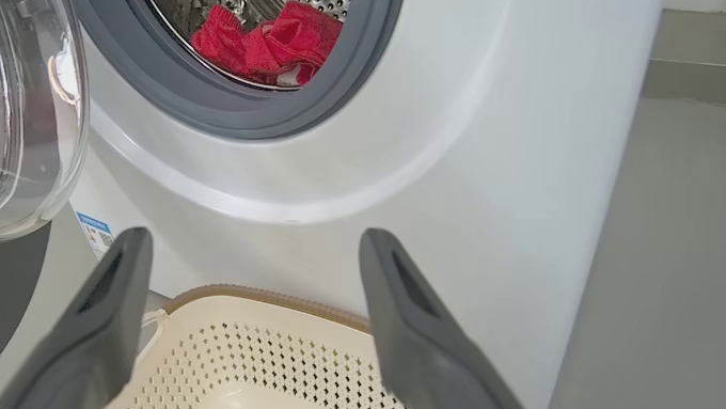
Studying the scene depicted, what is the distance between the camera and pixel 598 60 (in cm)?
29.6

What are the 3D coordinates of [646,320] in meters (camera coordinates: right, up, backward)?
(0.304, -0.126, -0.671)

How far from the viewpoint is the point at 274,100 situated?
0.430 m

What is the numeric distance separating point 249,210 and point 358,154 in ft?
0.463

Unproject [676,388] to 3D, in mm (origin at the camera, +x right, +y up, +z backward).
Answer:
(301, -179, -608)

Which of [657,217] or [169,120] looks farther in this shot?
[657,217]

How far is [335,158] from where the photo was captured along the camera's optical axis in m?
0.433

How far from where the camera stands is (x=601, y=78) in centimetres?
30.0

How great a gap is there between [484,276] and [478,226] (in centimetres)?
4.6

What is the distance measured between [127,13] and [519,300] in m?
0.431

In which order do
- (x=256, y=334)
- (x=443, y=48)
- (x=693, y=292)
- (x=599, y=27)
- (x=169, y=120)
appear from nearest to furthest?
(x=599, y=27)
(x=443, y=48)
(x=169, y=120)
(x=256, y=334)
(x=693, y=292)

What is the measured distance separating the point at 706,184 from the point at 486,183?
61.5cm

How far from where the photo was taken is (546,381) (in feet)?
1.525

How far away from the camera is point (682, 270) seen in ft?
2.383

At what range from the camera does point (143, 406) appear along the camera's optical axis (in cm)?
50.1

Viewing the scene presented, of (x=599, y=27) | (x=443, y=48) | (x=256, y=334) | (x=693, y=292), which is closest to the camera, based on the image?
(x=599, y=27)

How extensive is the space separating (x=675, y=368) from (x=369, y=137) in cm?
43.2

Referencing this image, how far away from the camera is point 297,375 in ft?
1.885

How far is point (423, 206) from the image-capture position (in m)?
0.403

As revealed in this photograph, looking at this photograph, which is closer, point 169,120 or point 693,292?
point 169,120

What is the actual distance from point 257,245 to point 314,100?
0.181 meters

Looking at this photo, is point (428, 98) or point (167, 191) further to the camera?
point (167, 191)

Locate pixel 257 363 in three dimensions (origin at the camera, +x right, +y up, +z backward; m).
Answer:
(-0.116, -0.177, -0.587)
